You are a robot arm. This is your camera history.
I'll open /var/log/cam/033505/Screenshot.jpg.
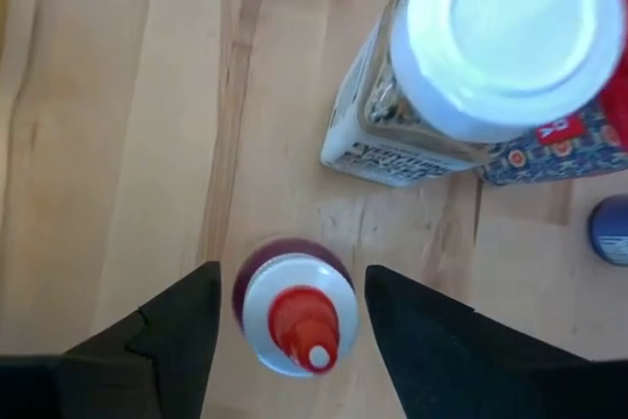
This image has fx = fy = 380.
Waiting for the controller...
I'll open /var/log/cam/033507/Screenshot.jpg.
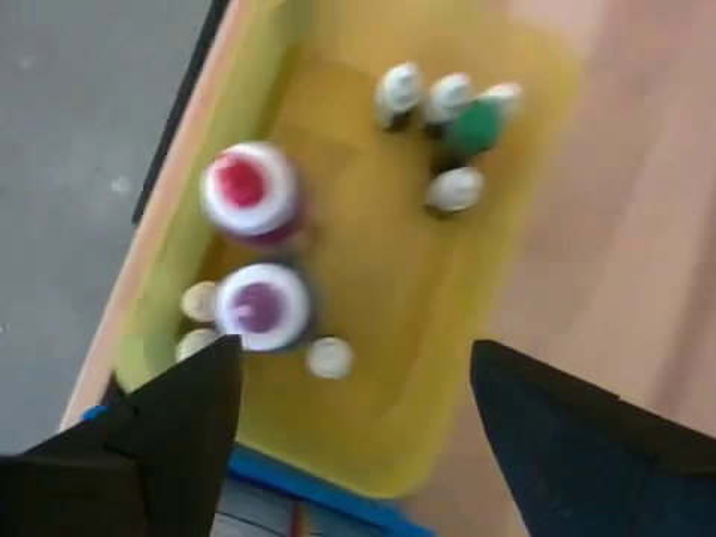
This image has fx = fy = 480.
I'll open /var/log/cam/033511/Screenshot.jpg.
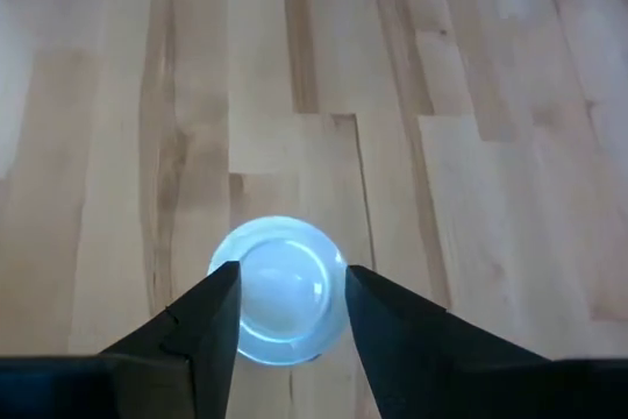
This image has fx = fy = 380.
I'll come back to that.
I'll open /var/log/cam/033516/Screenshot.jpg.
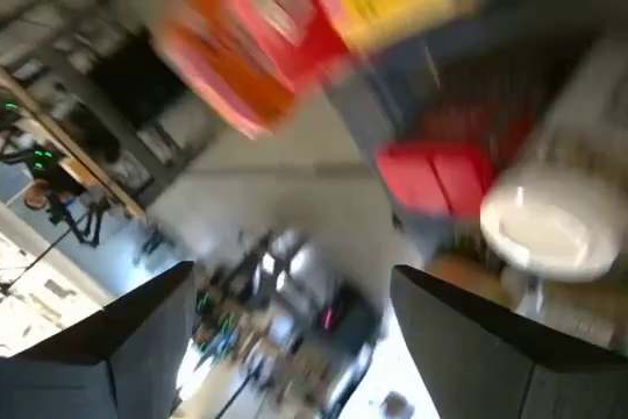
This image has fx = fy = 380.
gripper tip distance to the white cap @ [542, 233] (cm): 10.5
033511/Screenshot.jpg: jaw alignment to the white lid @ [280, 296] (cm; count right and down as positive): -0.4, +0.8
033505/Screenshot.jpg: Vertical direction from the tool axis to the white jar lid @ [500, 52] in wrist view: up
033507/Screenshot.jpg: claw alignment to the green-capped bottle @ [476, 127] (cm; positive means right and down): +5.1, -4.5
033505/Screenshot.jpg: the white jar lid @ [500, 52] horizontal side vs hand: right
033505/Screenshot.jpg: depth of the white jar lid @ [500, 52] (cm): 7.4
